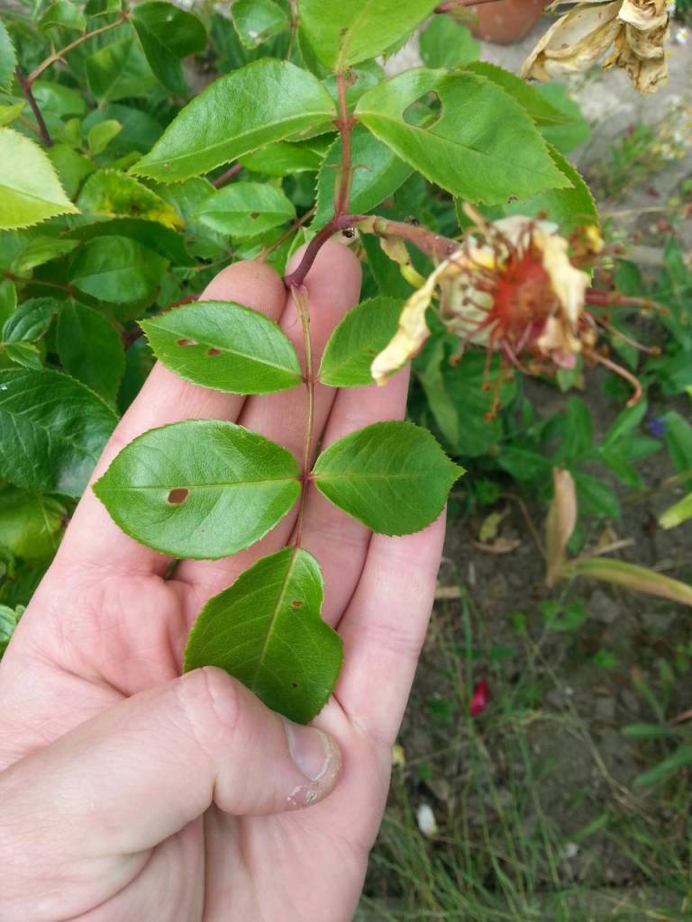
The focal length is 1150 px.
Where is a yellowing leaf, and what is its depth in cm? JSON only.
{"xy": [125, 199], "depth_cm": 31.6}
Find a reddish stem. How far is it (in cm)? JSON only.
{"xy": [345, 148], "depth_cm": 25.4}
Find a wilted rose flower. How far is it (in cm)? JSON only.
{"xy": [514, 300], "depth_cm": 23.2}
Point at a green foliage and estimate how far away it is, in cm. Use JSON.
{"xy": [200, 488], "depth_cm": 27.5}
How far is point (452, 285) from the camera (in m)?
0.23
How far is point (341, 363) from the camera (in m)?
0.28
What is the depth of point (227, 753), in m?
0.28
